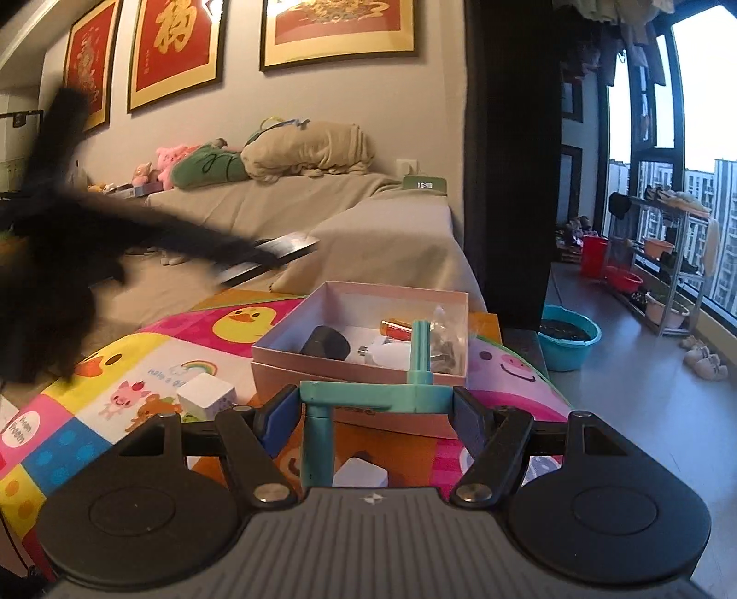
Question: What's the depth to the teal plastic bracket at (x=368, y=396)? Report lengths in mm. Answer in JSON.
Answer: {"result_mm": 128}

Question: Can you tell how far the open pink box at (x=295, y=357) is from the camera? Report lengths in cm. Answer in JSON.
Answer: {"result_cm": 30}

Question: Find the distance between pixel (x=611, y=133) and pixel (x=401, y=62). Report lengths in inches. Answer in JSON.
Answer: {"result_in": 112}

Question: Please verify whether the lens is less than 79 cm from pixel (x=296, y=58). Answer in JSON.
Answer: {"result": false}

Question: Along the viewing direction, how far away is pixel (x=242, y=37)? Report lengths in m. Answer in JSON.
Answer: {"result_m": 1.18}

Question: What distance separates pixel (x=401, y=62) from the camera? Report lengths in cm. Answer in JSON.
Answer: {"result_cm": 116}

